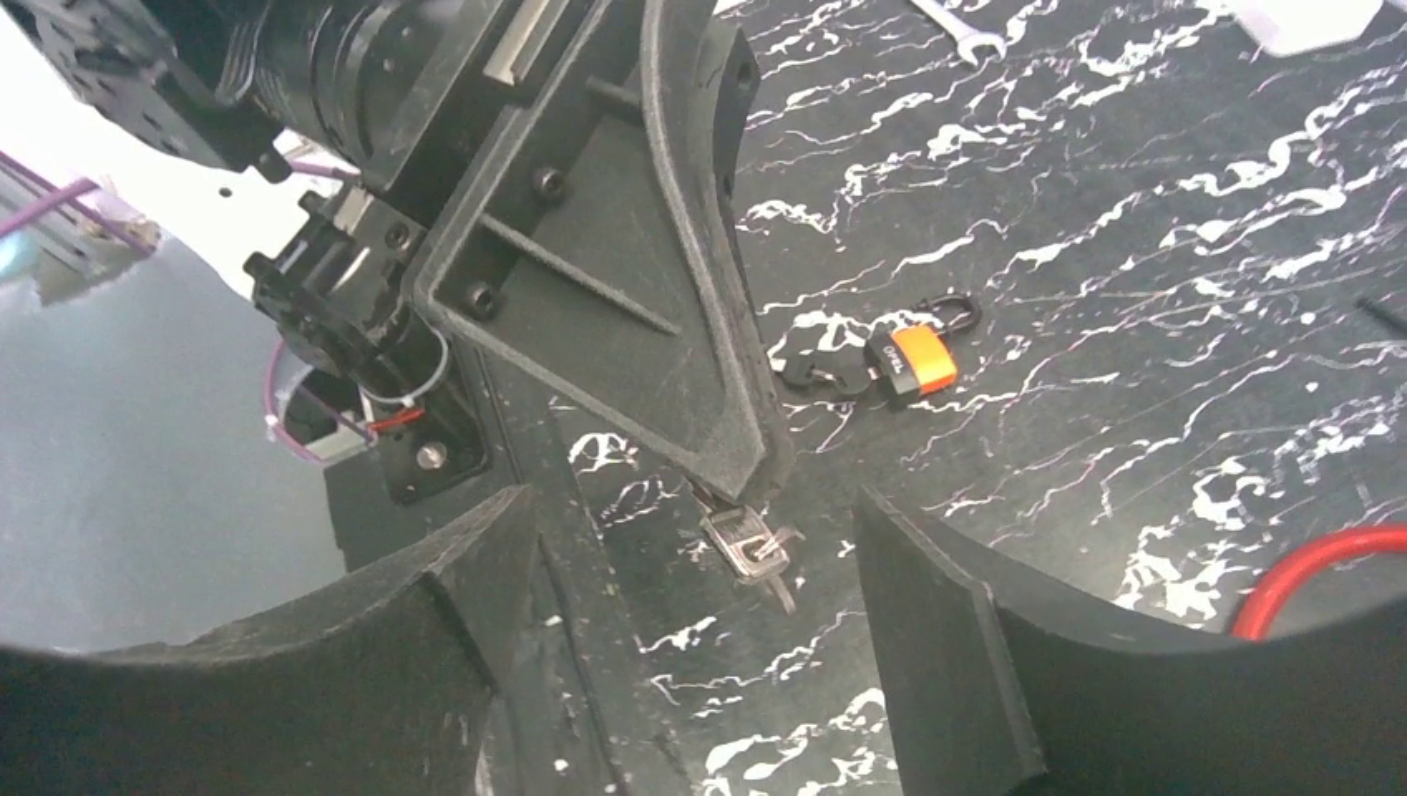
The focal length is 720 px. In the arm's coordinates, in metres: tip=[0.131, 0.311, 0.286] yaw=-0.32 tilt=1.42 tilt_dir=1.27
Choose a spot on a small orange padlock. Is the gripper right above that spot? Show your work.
Small orange padlock: pixel (916, 359)
Going straight down, the gripper lands at: (695, 497)
Gap right in the image ≈ 0.100 m
Gap up in the image ≈ 0.188 m
Image right, in the arm's axes = (cos(yaw), sin(yaw)) = (cos(-0.32), sin(-0.32)) = (0.949, -0.315)
Image up, in the arm's axes = (-sin(yaw), cos(yaw)) = (0.315, 0.949)
Move = gap right * image right + gap up * image up = 0.100 * (0.949, -0.315) + 0.188 * (0.315, 0.949) = (0.154, 0.147) m
Goal = tip + move = (0.131, 0.311) + (0.154, 0.147) = (0.285, 0.458) m
Distance to move = sqrt(0.154^2 + 0.147^2) = 0.213 m
Lined up (within 0.02 m)? 0.213 >= 0.02, so no
